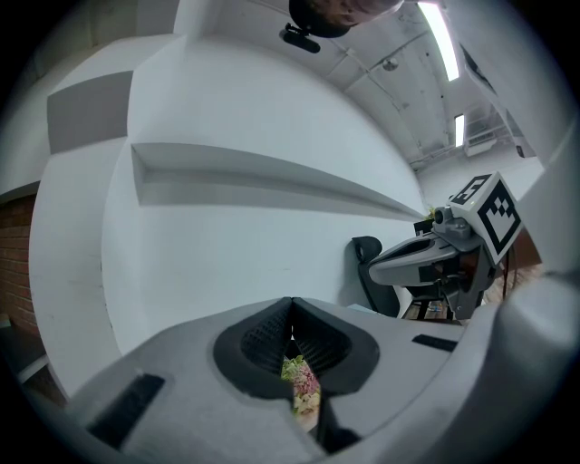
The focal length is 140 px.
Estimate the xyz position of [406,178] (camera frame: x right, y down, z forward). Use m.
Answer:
(1.604, -0.708, 1.463)

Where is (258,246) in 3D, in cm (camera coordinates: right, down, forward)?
(-12.7, 6.9, 55.9)

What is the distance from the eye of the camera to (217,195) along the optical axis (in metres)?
0.506

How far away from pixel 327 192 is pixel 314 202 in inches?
5.71

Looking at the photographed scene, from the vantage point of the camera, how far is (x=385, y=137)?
4.734 ft

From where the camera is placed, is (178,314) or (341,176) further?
(341,176)

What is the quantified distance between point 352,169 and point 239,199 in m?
0.667

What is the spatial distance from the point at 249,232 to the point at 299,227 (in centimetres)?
25.1

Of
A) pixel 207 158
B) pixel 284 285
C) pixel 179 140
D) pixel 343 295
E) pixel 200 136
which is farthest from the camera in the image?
pixel 343 295

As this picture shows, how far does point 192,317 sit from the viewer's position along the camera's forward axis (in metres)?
0.379

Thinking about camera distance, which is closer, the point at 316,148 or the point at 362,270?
the point at 316,148

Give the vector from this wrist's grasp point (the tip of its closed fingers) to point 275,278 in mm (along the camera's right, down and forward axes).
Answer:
(-65, 155, 460)

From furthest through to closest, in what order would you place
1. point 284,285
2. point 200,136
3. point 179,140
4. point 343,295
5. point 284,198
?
point 343,295 → point 284,198 → point 284,285 → point 200,136 → point 179,140

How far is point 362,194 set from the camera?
933 millimetres

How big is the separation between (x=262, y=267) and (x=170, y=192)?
47.4 centimetres

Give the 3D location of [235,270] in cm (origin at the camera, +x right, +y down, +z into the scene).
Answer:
(-20.8, 15.4, 49.3)

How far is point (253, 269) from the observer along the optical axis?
52.9 cm

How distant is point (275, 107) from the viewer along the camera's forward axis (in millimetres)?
540

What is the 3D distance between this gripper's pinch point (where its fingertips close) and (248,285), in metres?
0.461

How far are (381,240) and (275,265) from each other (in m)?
1.024

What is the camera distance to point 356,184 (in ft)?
2.497

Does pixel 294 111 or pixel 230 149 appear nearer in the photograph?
pixel 230 149

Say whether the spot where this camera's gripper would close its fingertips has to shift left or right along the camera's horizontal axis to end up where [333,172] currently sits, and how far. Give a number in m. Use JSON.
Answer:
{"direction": "right", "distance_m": 0.219}

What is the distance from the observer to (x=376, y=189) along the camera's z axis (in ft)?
2.858

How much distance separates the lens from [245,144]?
16.86 inches

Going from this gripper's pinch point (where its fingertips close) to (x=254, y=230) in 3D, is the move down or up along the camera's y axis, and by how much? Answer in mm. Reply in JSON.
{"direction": "up", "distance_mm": 53}

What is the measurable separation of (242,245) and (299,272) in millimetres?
295
